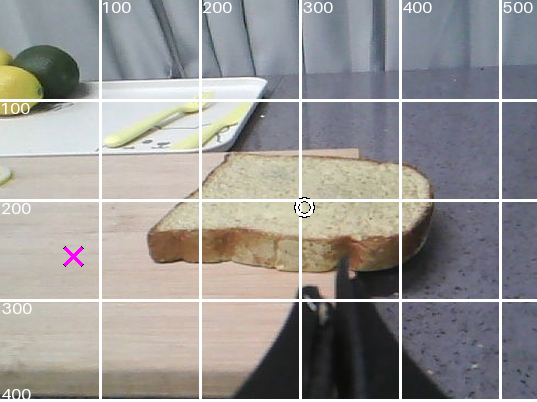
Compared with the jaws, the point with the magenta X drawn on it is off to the left.
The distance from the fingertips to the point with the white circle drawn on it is 18 cm.
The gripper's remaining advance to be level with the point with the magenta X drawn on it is 16 cm.
